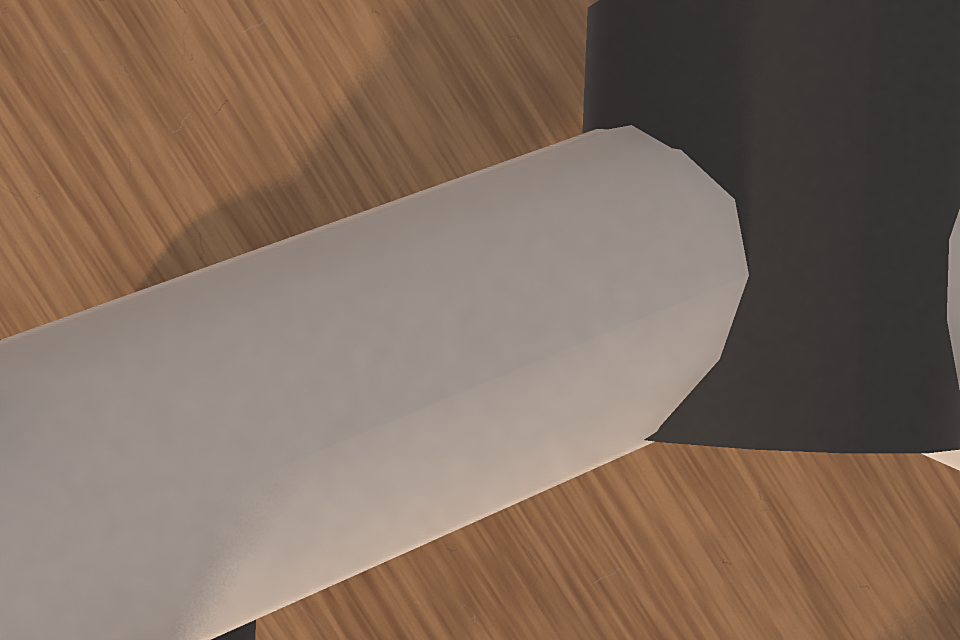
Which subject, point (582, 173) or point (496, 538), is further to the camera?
point (496, 538)

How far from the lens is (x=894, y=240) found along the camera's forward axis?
34.1cm

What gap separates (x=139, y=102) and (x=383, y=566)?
226 mm

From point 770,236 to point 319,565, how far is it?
0.391ft

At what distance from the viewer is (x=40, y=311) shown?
2.198 feet

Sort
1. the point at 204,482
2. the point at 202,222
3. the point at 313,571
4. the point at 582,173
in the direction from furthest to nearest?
the point at 202,222, the point at 582,173, the point at 313,571, the point at 204,482

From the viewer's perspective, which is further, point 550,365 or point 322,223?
point 322,223

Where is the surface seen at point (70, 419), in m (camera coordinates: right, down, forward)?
(-0.076, 0.019, 0.291)

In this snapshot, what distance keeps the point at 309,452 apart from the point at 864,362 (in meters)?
0.12

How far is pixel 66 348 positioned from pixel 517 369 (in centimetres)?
8.9

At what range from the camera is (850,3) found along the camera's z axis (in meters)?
0.34

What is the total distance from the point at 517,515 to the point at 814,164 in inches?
14.12

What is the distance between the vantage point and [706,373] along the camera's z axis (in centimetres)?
34.2

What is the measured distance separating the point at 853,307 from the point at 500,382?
0.266ft

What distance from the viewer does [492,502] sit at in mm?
332

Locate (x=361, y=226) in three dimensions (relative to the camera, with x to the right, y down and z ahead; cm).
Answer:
(-2.5, -2.0, 33.1)

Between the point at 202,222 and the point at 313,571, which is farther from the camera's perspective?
the point at 202,222

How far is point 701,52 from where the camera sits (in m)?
0.34

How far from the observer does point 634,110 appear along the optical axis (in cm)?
35.6

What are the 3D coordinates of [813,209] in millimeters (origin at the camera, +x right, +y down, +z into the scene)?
(72, -24, 337)

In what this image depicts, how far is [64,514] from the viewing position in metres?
0.28

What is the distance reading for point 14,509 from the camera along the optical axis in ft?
0.93

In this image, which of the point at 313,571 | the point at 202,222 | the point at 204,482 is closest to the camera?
the point at 204,482
